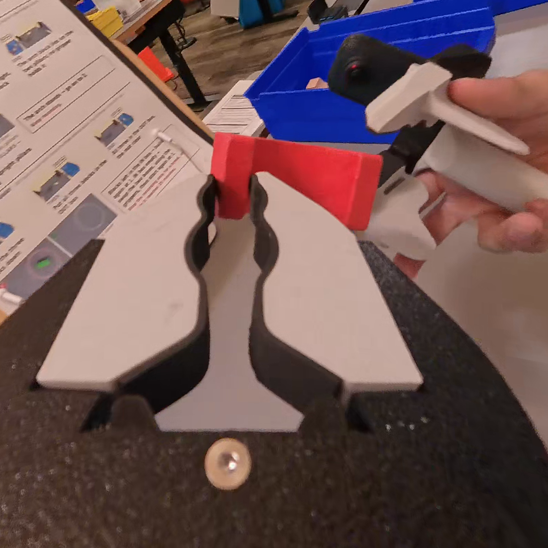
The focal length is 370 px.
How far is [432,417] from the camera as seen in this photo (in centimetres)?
6.6

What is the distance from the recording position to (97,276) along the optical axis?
0.263 ft

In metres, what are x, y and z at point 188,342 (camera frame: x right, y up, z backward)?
(-0.017, -0.012, -0.071)

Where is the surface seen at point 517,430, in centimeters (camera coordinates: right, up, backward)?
(3.5, -2.2, -6.7)

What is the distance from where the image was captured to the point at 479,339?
1.129ft

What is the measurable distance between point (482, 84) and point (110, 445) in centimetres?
21.1

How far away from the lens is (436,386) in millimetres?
70

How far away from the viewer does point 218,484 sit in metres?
0.053

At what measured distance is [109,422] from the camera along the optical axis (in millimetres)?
63

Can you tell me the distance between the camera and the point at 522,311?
0.345m

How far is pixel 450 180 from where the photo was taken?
9.54 inches

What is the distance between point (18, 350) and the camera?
0.066 m

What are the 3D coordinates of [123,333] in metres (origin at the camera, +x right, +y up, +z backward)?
(-0.029, -0.010, -0.071)
